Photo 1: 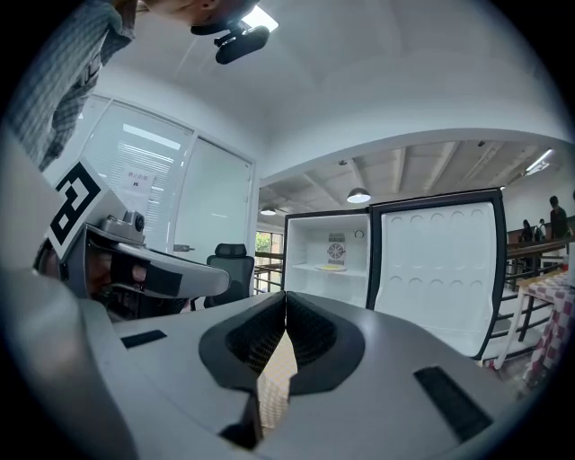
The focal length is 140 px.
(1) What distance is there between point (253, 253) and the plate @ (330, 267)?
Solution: My estimate is 1.47 m.
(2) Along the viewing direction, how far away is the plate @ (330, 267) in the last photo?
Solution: Roughly 0.59 m from the viewpoint.
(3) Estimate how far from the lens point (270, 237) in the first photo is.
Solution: That's 4.74 m.
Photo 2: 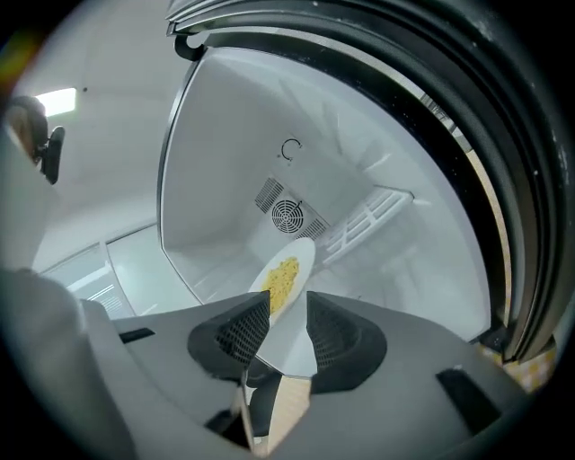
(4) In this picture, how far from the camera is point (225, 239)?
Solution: Point (225, 239) sits about 0.38 m away.
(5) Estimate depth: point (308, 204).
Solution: Roughly 0.29 m from the viewpoint.
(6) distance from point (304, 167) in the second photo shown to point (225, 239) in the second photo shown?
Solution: Just about 0.29 m.
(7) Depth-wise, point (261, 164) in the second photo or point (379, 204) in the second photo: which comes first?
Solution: The nearer one is point (379, 204) in the second photo.
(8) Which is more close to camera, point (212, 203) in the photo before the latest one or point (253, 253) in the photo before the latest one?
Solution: point (212, 203) in the photo before the latest one
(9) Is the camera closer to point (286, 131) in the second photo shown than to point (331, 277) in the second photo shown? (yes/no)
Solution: Yes
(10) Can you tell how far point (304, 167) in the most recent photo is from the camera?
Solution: Roughly 0.27 m.
